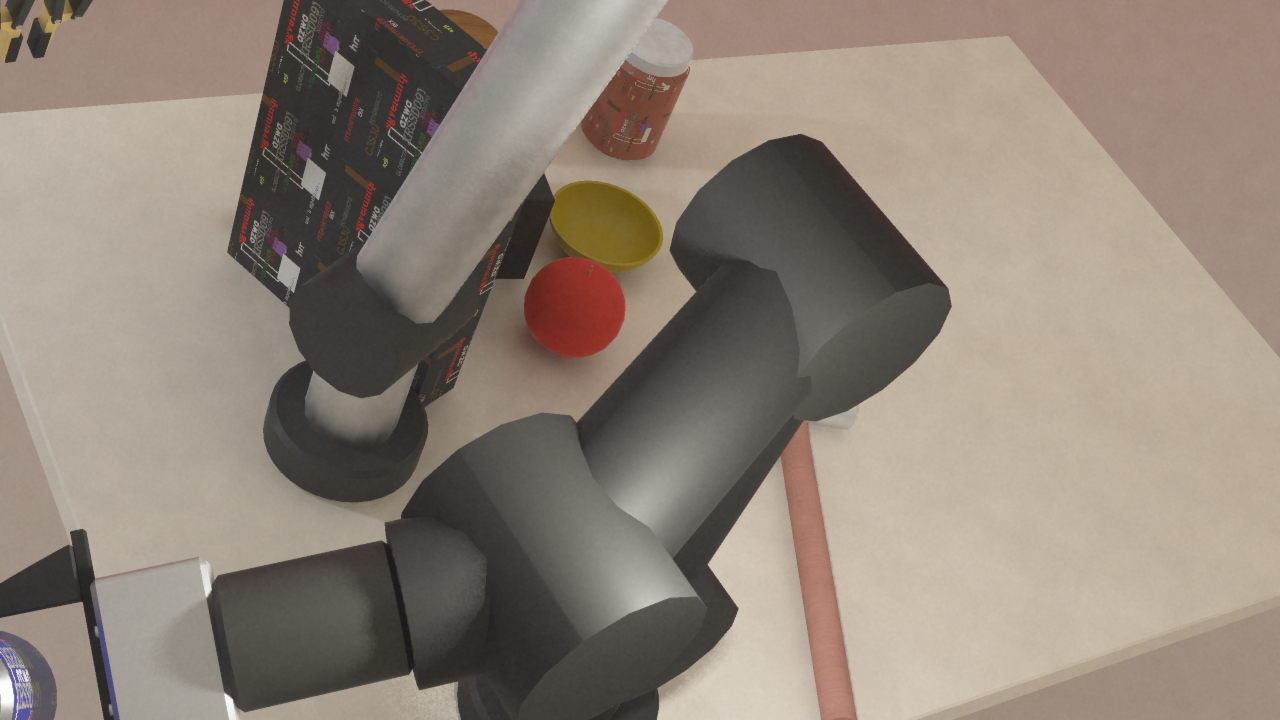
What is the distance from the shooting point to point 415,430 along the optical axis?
127.3 centimetres

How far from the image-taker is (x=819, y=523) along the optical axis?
1.35 m

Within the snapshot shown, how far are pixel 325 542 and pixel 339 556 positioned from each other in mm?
444

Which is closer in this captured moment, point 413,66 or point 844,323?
point 844,323

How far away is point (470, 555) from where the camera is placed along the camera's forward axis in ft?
2.56

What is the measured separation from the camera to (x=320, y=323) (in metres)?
1.16

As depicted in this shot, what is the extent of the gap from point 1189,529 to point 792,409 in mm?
770

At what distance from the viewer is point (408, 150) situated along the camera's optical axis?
1.20 metres

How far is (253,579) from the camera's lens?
0.78 m

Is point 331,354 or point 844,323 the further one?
point 331,354

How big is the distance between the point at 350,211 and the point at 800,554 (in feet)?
1.38

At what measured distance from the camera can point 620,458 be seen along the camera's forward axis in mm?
811

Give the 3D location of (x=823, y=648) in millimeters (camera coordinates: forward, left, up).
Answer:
(1277, -132, -207)

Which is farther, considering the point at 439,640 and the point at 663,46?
the point at 663,46

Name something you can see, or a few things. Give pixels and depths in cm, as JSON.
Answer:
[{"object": "hammer", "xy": [818, 573], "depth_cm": 132.0}, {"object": "jar", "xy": [641, 95], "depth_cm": 154.6}]

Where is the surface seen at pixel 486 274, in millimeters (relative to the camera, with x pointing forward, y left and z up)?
(1254, 108, 60)

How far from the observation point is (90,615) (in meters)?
0.78

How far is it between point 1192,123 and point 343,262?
2.97 meters
